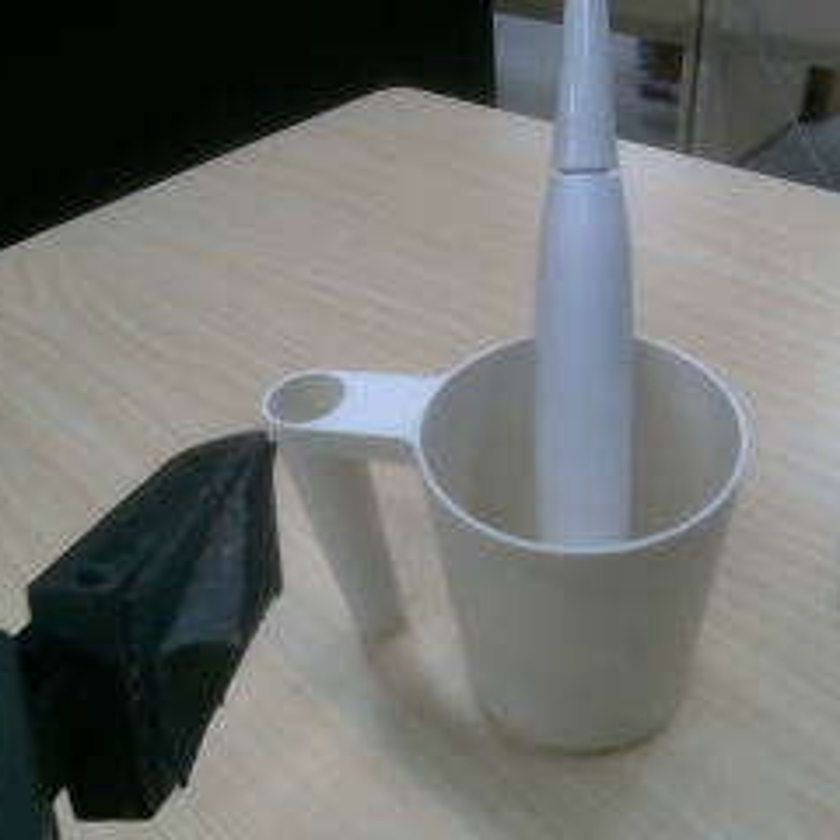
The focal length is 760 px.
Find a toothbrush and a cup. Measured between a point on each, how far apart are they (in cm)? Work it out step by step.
Toothbrush: at (582, 278), depth ≈ 17.5 cm
Cup: at (582, 649), depth ≈ 17.4 cm
Offset in the image plane ≈ 8.5 cm
Depth offset = 17.5 - 17.4 = 0.1 cm
Straight-line distance = sqrt(offset in the image plane^2 + depth offset^2) = sqrt(8.5^2 + 0.1^2) = 8.5 cm
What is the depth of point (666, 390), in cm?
19.8
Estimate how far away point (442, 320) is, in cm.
38.3
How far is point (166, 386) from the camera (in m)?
0.359
